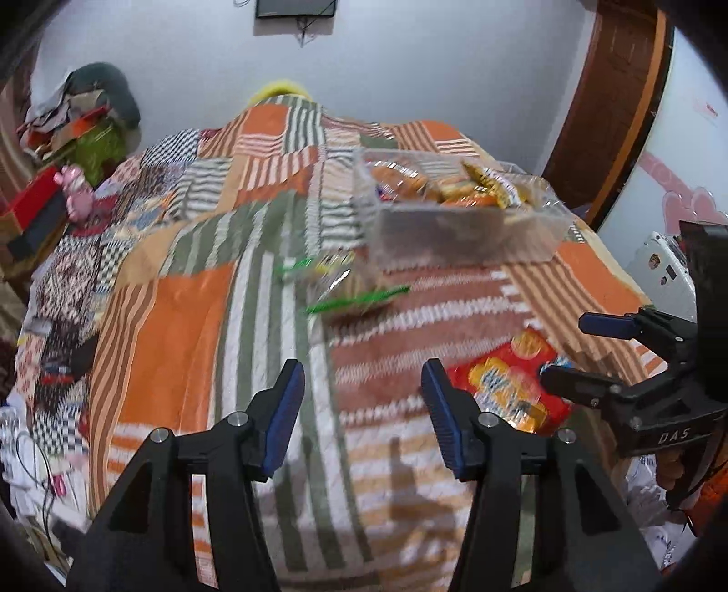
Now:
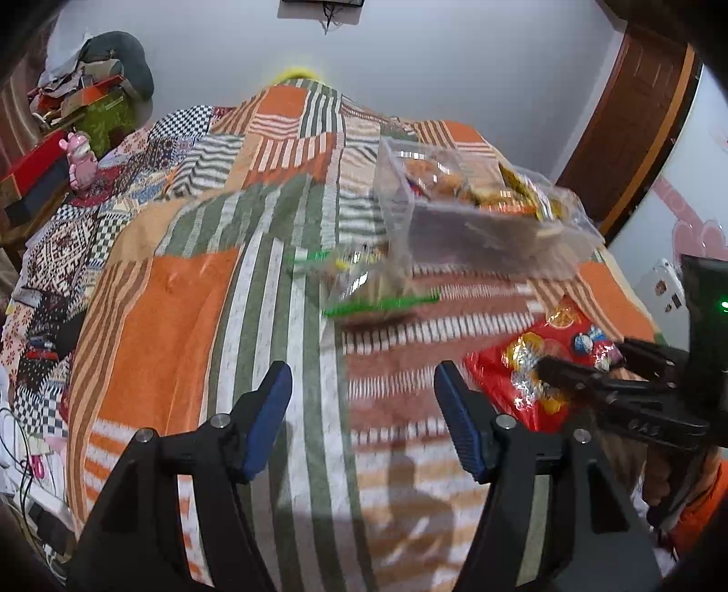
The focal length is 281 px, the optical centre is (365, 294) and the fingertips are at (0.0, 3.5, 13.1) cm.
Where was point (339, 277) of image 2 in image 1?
[320, 280]
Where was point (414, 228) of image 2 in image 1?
[384, 230]
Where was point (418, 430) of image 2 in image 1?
[399, 407]
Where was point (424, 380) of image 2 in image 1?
[403, 363]
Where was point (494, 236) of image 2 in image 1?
[465, 228]
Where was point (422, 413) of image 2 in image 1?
[403, 391]
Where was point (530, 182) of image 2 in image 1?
[495, 174]
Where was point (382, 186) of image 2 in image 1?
[358, 193]
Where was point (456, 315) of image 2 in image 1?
[431, 303]
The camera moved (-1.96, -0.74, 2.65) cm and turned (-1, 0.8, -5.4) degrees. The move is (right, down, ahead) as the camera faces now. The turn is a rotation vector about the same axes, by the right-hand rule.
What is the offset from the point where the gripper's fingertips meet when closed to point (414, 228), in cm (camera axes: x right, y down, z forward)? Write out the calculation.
Same point in image 1: (384, 230)
Lens distortion: small
Corrected for the turn = (384, 230) rotated by (1, -0.8, 5.4) degrees = (386, 227)
Parallax in x = 386 - 414 = -28 px
Pixels from centre = 386 - 365 = 21 px
Depth = (focal length × move right - pixels from centre × move ahead) / parallax = (281 × (-1.96) - 21 × 2.65) / (-28) = (-550.76 - 55.65) / (-28) = -606.41 / (-28) = 21.7 cm
Right of the camera ≈ 3.9 cm
Down from the camera ≈ -5.3 cm
From the fingertips = (right, down, depth) - fingertips = (3.9, -5.3, 21.7) - (0.0, 3.5, 13.1) = (3.9, -8.8, 8.6) cm
Would the fingertips close on that exact spot? no
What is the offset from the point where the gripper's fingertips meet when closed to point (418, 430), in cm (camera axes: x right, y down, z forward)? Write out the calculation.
Same point in image 1: (399, 407)
Lens distortion: too large to triangulate
Depth by eye ≈ 16.5 cm
Right of the camera ≈ 3.4 cm
Down from the camera ≈ 8.8 cm
From the fingertips = (right, down, depth) - fingertips = (3.4, 8.8, 16.5) - (0.0, 3.5, 13.1) = (3.4, 5.3, 3.4) cm
Would the fingertips close on that exact spot? no
